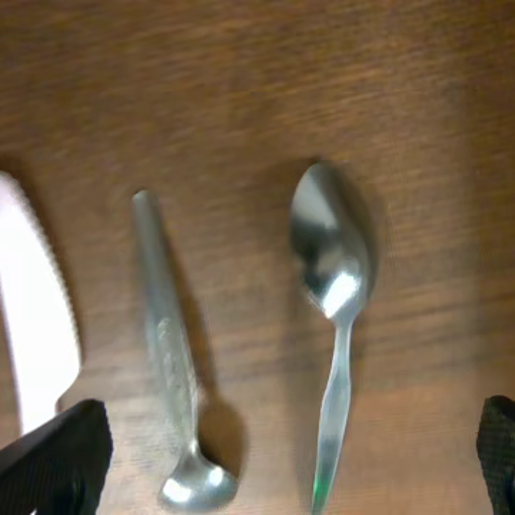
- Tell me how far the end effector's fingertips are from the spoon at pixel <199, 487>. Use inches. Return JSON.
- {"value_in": 4.2}
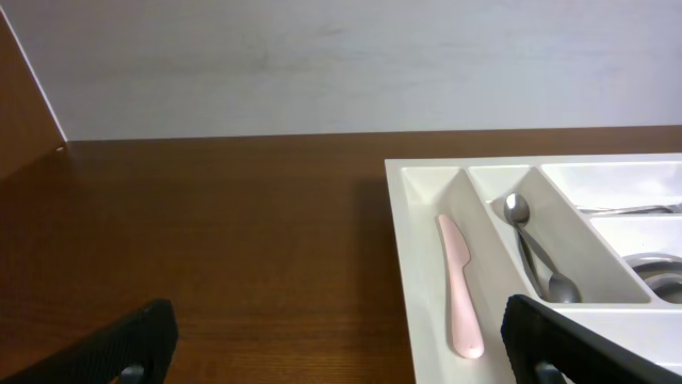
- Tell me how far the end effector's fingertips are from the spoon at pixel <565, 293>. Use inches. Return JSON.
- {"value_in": 11.2}
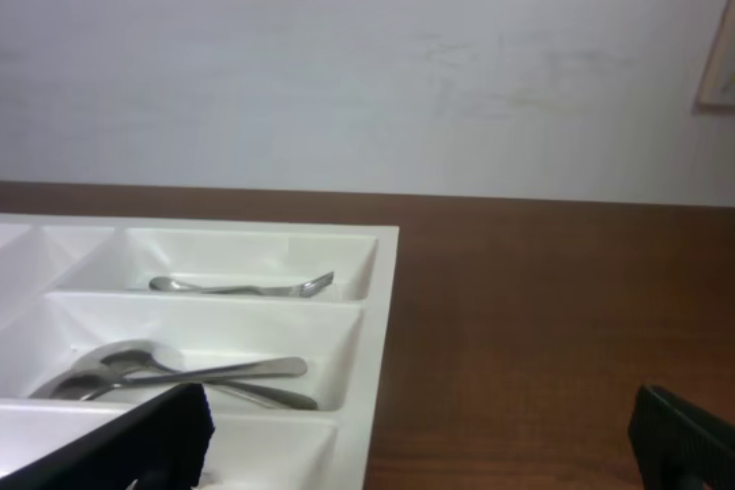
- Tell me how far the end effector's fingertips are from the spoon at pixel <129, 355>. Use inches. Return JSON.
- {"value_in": 12.6}
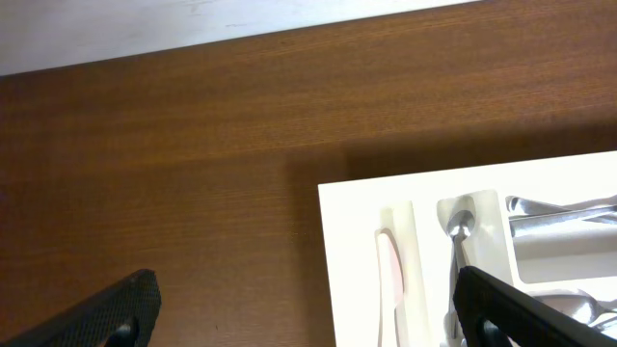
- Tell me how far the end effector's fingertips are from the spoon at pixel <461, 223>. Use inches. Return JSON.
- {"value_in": 11.9}
